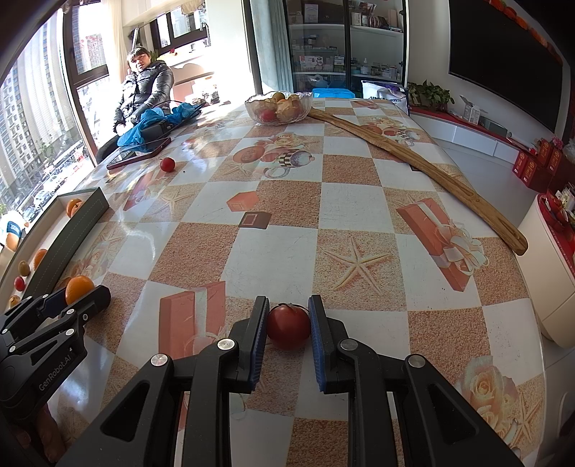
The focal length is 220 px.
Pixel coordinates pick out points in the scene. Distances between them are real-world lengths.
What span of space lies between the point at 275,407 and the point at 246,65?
1.638 meters

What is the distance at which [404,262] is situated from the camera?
14.2 centimetres

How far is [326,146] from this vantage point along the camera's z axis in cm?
26.9

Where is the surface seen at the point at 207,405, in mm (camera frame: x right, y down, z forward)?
(-22, 43, 45)

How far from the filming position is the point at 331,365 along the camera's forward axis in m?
0.068

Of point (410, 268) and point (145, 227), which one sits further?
point (145, 227)

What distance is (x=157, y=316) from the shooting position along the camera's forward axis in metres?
0.127

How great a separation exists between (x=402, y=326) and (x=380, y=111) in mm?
443

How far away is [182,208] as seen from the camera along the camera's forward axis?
0.201m

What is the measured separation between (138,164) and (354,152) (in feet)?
1.203

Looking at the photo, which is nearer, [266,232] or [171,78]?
[266,232]

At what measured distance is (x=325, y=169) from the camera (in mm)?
227

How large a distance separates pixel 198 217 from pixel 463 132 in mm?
2177

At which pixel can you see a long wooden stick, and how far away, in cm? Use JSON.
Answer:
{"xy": [413, 158], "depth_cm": 22.0}

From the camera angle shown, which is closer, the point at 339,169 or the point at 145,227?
the point at 145,227

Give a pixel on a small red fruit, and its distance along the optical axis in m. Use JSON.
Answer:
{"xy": [288, 326], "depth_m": 0.101}

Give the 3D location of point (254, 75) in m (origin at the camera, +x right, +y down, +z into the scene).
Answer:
(-0.232, -1.122, 1.138)

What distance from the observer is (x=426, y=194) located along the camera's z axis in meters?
0.190

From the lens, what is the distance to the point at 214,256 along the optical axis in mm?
159
